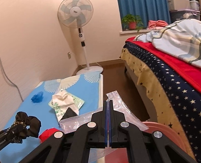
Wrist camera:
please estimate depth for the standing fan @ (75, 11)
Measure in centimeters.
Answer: 101.4 cm.
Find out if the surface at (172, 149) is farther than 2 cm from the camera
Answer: Yes.
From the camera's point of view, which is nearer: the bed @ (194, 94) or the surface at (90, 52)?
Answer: The bed @ (194, 94).
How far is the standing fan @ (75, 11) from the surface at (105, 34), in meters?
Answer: 0.607 m.
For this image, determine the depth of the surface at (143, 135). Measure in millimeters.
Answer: 71 mm.
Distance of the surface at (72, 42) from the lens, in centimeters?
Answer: 155.1 cm.
